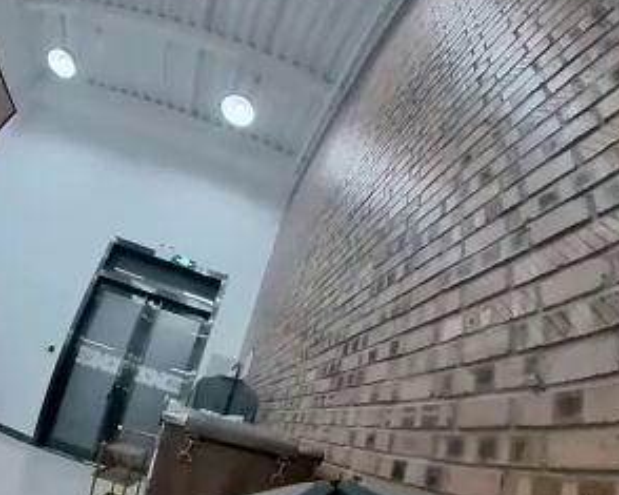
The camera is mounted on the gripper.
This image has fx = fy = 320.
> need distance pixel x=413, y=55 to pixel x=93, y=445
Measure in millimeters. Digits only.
5051
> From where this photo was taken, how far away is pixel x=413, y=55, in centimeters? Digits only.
187.2
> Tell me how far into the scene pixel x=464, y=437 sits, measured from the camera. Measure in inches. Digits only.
17.4
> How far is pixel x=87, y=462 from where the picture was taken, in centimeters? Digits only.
294.2
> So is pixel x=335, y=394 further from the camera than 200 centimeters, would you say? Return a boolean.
False
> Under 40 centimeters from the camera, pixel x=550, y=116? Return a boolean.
False
